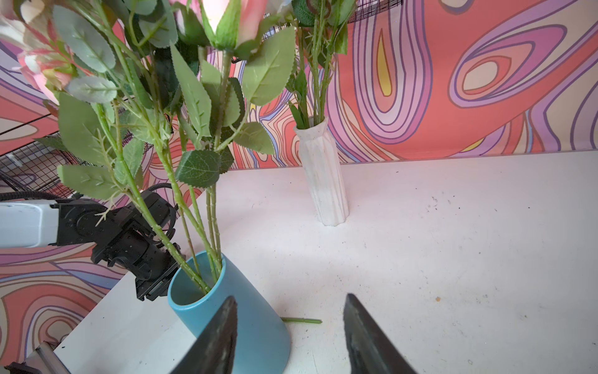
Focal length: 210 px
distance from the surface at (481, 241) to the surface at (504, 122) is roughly 320 mm
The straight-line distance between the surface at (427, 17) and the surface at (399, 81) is 129 mm.
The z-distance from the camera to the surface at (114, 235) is 345 mm.
